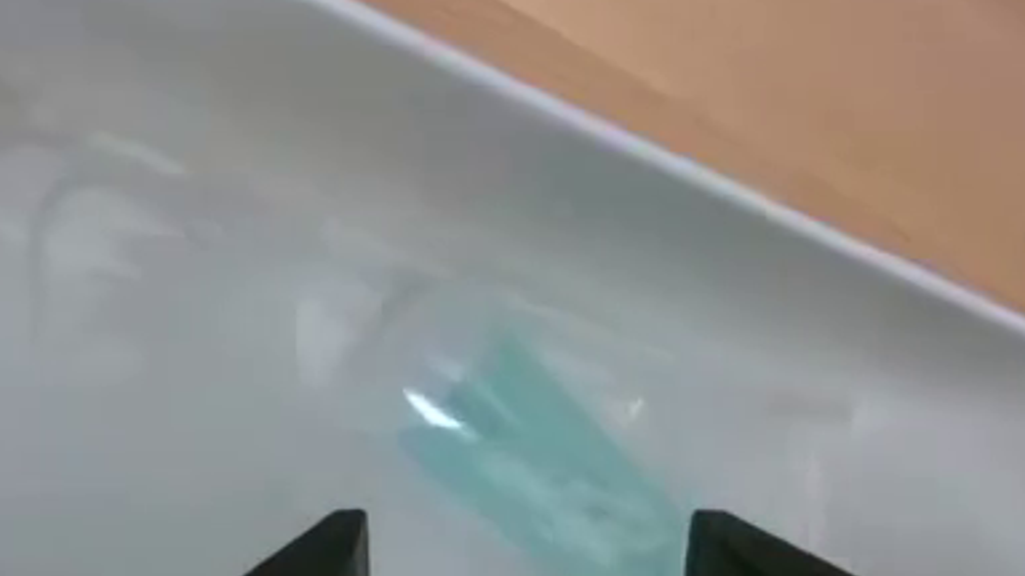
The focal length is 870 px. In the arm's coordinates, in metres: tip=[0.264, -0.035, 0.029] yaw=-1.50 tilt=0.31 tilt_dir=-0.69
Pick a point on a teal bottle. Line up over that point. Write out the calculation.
Teal bottle: at (548, 484)
Going straight down, the gripper lands at: (473, 468)
Offset right in the image ≈ 0.014 m
Offset up in the image ≈ -0.004 m
Image right, in the arm's axes = (cos(yaw), sin(yaw)) = (cos(-1.50), sin(-1.50)) = (0.071, -0.997)
Image up, in the arm's axes = (-sin(yaw), cos(yaw)) = (0.997, 0.071)
Move = offset right × image right + offset up × image up = 0.014 × (0.071, -0.997) + (-0.004) × (0.997, 0.071) = (-0.003, -0.014) m
Goal = tip + move = (0.264, -0.035) + (-0.003, -0.014) = (0.261, -0.049) m
Length of the move = √((-0.003)² + (-0.014)²) = 0.014 m
Lined up before moving (within 0.02 m)? 0.014 < 0.02, so yes
